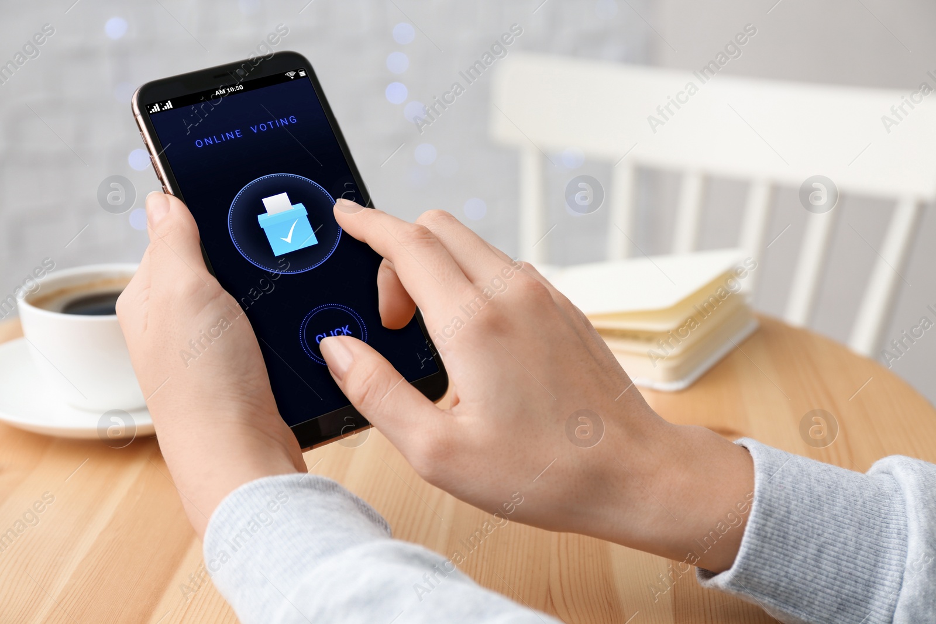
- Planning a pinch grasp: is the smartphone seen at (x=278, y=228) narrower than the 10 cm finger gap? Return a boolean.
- True
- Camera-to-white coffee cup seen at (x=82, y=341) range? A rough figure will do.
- Approx. 46 cm.
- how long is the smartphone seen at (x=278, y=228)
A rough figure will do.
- Approx. 16 cm.
